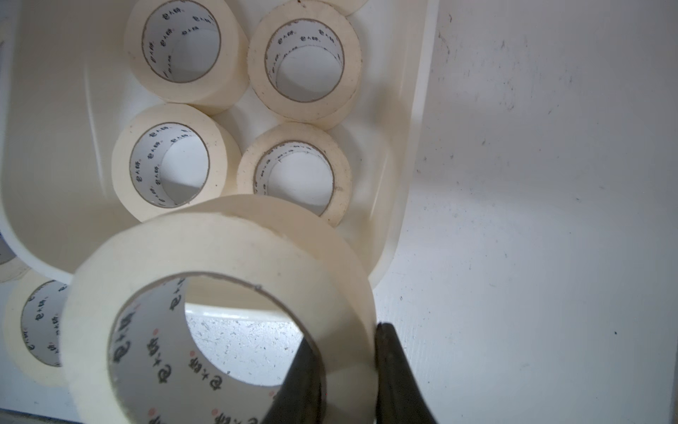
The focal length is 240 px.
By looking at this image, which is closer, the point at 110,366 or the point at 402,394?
the point at 402,394

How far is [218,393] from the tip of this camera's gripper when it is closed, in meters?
0.073

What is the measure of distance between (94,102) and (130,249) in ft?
1.041

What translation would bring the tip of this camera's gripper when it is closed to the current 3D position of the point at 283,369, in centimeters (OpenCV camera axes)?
(-6.8, 12.1, 17.6)

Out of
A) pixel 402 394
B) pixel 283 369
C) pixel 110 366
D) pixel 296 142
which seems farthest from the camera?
pixel 283 369

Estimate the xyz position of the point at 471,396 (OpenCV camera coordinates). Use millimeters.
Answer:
(151, 204, 274)

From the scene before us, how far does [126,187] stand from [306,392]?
274mm

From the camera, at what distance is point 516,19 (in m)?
0.286

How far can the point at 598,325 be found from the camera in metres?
0.280

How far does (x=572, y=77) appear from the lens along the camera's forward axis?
287 mm

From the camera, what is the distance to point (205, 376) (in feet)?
0.387

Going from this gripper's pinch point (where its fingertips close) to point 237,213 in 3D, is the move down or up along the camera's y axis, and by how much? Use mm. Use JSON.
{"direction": "up", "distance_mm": 49}

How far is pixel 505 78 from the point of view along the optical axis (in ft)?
0.934

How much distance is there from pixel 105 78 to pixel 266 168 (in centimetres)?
21.8

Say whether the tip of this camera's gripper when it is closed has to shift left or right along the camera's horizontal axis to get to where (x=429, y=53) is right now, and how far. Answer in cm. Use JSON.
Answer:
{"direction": "right", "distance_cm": 7.0}

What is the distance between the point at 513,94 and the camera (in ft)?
0.933

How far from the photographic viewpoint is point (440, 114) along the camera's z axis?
28.1 cm

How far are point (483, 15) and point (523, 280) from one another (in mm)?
298

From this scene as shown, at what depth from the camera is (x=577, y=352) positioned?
279mm

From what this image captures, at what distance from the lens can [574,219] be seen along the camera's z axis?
0.928 ft

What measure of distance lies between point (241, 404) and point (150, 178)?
24.2 centimetres

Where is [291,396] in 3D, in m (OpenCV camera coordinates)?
(-0.013, 0.046, 0.062)

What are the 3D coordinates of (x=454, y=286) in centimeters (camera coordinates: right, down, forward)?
(13.2, 8.5, 27.7)

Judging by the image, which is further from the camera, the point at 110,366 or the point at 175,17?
the point at 175,17

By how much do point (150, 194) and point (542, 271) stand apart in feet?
1.461

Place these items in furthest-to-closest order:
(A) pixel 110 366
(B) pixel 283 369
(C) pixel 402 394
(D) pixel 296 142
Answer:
(B) pixel 283 369, (D) pixel 296 142, (A) pixel 110 366, (C) pixel 402 394

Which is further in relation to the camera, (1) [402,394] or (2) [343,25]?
(2) [343,25]
